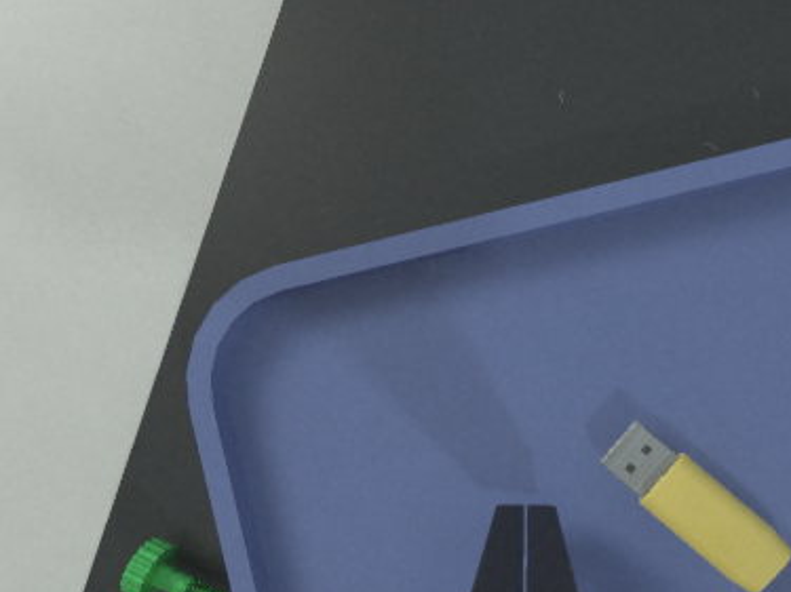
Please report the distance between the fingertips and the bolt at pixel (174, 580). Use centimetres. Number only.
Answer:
8.3
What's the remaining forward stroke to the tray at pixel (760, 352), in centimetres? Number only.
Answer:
1.6
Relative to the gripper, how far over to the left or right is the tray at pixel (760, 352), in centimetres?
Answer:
5.1 to the right
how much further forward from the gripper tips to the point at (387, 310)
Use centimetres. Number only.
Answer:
2.5
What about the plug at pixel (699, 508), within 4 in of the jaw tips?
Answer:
yes
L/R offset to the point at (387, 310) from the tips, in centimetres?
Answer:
3.2 to the left
